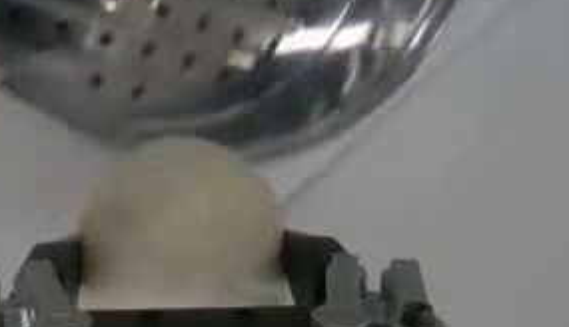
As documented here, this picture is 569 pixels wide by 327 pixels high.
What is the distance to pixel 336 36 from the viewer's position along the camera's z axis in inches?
15.07

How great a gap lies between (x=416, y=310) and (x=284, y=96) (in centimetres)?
20.2

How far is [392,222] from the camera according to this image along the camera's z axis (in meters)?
0.689

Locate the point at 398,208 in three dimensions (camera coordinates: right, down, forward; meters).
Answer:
(0.109, 0.043, 0.691)

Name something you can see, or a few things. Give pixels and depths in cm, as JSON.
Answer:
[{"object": "bun", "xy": [182, 220], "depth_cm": 23.2}]

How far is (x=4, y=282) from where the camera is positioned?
472mm

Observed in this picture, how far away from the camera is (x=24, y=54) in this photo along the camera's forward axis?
0.303 m

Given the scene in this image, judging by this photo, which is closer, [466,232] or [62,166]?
[62,166]

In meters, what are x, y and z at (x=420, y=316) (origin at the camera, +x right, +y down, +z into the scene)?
(0.032, 0.037, 0.174)

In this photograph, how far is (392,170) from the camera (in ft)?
2.211

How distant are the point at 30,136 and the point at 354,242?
0.337 meters

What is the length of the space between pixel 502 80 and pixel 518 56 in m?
0.033

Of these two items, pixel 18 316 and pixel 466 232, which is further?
pixel 466 232

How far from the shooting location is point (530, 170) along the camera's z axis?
2.609ft

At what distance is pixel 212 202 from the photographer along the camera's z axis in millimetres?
236

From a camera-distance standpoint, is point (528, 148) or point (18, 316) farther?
point (528, 148)

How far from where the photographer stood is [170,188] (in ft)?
0.769

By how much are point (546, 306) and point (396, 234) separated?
283 millimetres
